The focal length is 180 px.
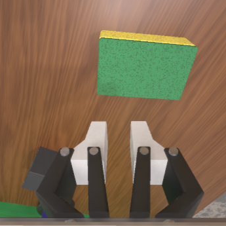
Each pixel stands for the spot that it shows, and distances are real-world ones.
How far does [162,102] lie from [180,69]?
0.083 m

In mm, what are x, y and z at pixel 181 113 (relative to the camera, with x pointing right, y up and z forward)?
(115, 1, 297)

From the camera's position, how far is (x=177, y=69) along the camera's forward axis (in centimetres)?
20.5

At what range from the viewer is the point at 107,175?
1.329 feet

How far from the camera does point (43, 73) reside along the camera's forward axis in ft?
0.814

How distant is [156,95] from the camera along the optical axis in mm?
228

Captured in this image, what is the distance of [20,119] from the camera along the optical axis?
0.987 ft

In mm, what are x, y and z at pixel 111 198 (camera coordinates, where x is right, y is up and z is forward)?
(-2, -214, 467)

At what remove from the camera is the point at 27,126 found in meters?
0.311

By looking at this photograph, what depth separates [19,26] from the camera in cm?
20.9

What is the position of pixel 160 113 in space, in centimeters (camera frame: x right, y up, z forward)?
(8.0, 0.1, 29.6)

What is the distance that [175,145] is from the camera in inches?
13.66

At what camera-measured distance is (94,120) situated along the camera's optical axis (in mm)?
304
